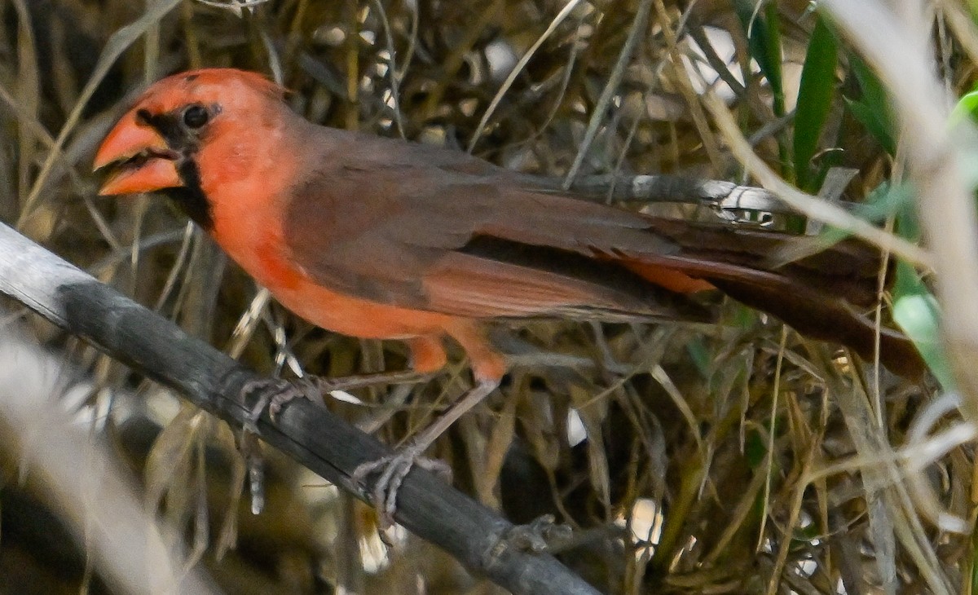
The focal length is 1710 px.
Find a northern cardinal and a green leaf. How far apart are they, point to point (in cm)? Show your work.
Northern cardinal: pixel (447, 233), depth: about 46.3 cm
Green leaf: pixel (813, 102), depth: about 42.4 cm
Gap across the image: about 9.7 cm
Depth gap = 46.3 - 42.4 = 3.9 cm
Total distance = sqrt(gap across the image^2 + depth gap^2) = sqrt(9.7^2 + 3.9^2) = 10.5 cm
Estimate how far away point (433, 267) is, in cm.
45.7
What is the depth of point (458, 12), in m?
0.525
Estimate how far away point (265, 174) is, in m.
0.482
